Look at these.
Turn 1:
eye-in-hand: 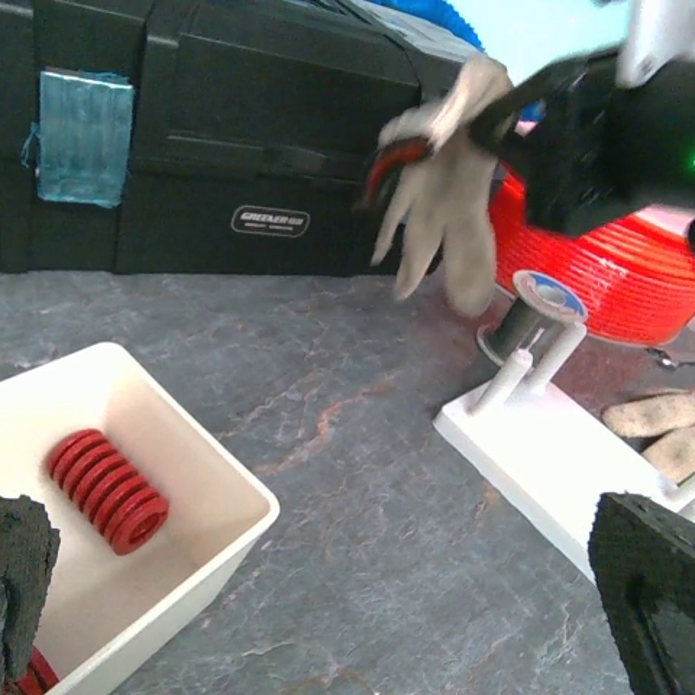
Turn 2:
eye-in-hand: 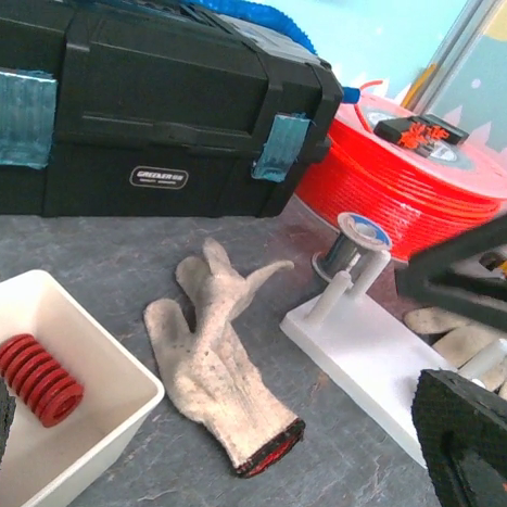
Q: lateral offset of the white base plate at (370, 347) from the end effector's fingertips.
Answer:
0.141 metres right.
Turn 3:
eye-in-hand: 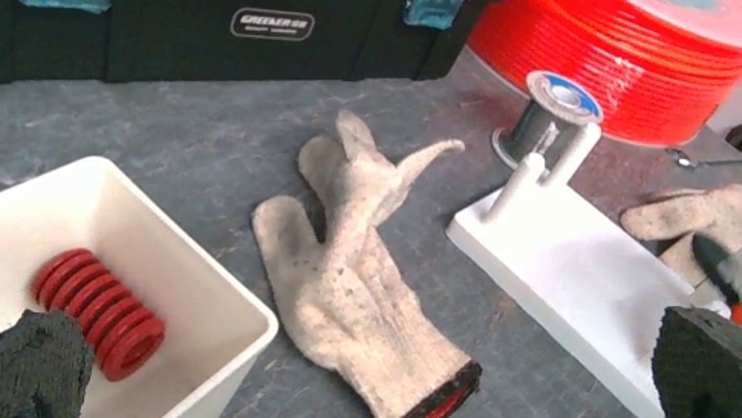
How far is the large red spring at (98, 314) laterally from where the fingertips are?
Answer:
0.114 metres left.
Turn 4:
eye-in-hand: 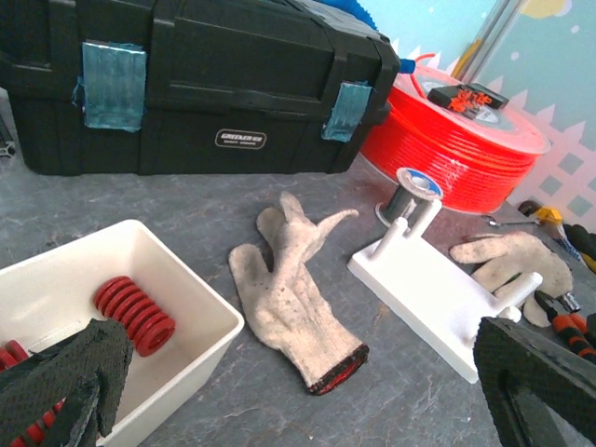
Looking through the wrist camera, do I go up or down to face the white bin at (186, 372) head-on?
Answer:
Down.
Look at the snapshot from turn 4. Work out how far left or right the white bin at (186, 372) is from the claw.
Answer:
0.061 metres left.
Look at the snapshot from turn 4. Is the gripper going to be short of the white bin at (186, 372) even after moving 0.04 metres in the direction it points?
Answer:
Yes.
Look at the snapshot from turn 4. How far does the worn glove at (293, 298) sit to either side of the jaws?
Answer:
0.011 metres left.
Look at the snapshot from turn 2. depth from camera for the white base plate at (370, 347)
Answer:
Roughly 0.389 metres.
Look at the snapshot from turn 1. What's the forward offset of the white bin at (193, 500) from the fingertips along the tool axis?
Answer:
Roughly 0.119 metres.
